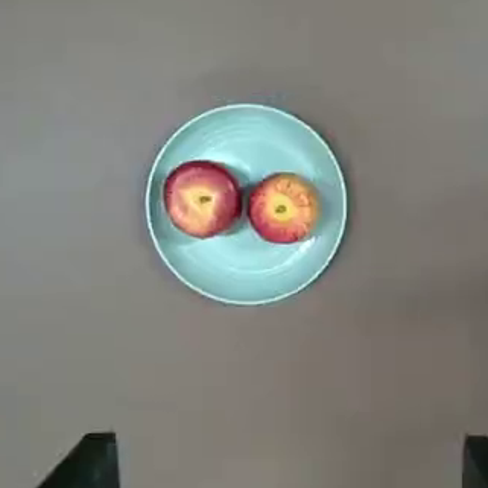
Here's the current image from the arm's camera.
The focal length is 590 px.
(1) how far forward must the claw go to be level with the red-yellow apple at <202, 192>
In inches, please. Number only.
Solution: 15.3
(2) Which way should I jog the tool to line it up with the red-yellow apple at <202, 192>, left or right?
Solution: left
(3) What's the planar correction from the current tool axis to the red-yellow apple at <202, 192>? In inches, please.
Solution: left 4.3; up 2.2
